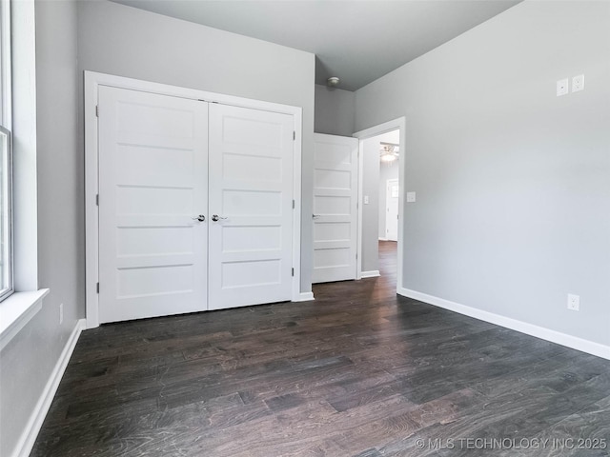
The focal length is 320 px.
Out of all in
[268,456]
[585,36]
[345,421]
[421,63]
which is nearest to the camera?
[268,456]

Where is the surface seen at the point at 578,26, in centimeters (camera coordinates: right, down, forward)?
(202, -150, 238)

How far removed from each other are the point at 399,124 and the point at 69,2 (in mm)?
3332

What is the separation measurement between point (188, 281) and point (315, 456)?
2.20 meters

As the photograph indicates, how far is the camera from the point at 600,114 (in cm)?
228

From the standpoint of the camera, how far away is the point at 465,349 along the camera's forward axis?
2371 millimetres

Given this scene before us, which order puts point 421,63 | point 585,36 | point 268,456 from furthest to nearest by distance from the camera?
1. point 421,63
2. point 585,36
3. point 268,456

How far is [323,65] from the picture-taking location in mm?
3916

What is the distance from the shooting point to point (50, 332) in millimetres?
1747

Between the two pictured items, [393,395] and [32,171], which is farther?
[393,395]

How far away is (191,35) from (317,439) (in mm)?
3383

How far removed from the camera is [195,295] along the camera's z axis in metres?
3.17

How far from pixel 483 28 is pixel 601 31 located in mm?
1005

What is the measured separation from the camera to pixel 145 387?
1805 millimetres

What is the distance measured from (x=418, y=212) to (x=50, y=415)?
354cm

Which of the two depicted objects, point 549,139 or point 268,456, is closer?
point 268,456

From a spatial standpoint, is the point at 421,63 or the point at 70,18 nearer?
the point at 70,18

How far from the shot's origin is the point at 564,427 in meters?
1.51

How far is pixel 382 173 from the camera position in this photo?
37.6ft

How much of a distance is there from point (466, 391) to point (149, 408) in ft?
5.54

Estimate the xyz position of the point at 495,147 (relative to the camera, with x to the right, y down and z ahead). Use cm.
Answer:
(174, -75, 296)

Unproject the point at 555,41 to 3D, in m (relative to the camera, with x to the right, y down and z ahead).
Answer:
(1.96, -1.46, 2.52)

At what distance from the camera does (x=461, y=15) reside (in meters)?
2.92
